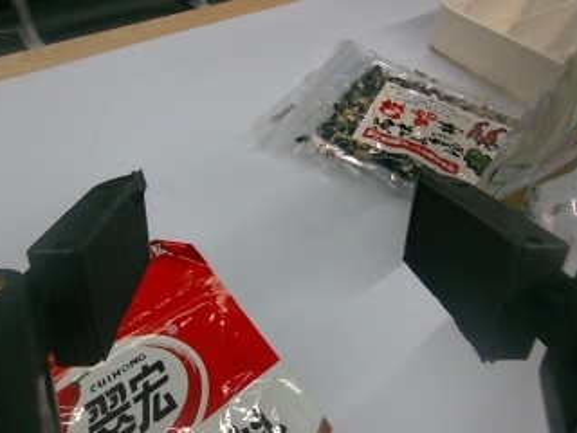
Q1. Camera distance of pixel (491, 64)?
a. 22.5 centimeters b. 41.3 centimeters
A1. b

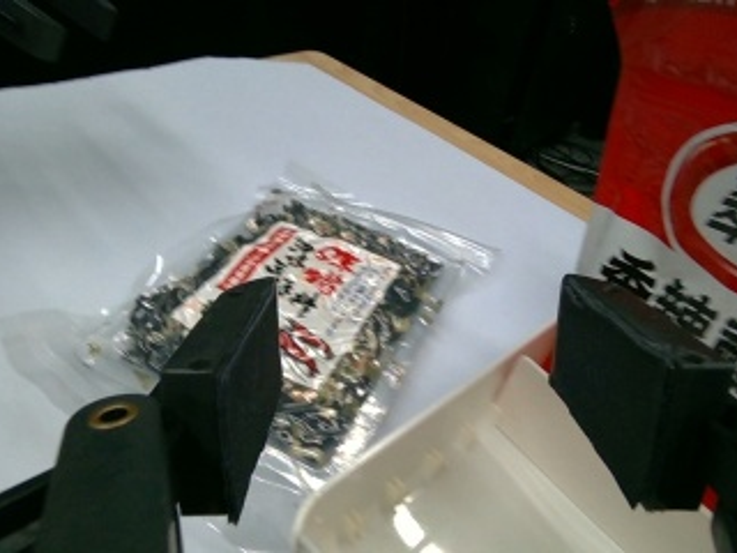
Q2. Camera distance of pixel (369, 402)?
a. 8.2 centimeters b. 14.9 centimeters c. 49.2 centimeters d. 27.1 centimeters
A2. d

